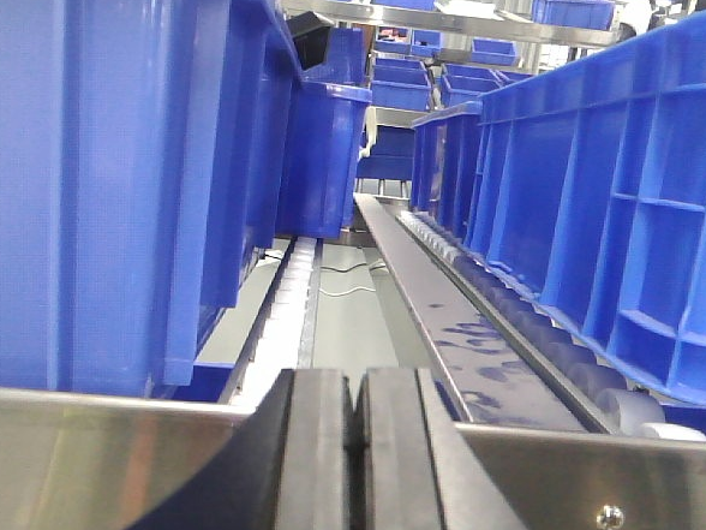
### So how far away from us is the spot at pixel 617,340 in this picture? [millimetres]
Roughly 273 millimetres

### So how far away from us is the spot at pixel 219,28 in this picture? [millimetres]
Roughly 222 millimetres

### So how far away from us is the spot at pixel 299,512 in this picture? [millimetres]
Roughly 71 millimetres

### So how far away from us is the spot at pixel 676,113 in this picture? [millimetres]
Roughly 253 millimetres

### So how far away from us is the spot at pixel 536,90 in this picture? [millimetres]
Roughly 440 millimetres

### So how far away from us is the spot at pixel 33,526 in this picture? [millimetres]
Roughly 197 millimetres

